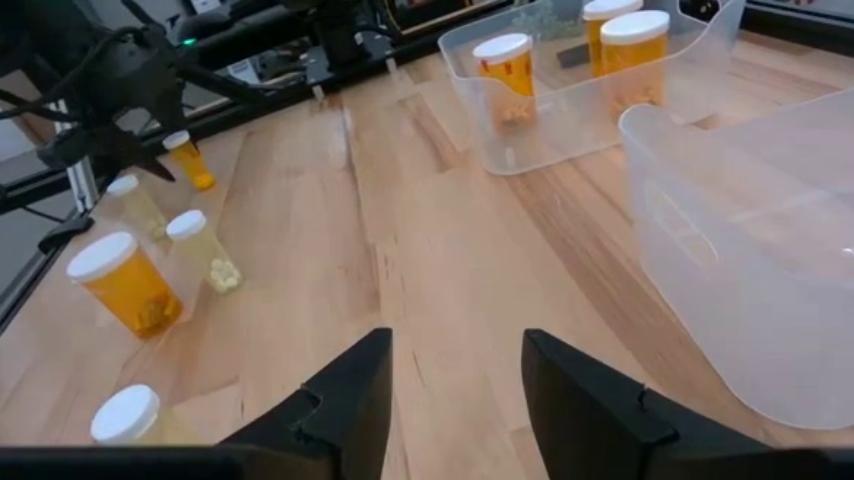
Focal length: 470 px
| the white cap at (124, 416) in-plane TCP correction (centimeters) | 13.2 to the left / 7.1 down |
| the bottle at (190, 231) left-right offset from the jaws (centimeters) | 16.6 to the left |
| forward gap from the jaw tips along the tool axis to the white cap at (124, 416) (centimeters) | 6.3 |
| forward distance from fingertips along the tool axis to the bottle at (190, 231) (centimeters) | 21.1 |
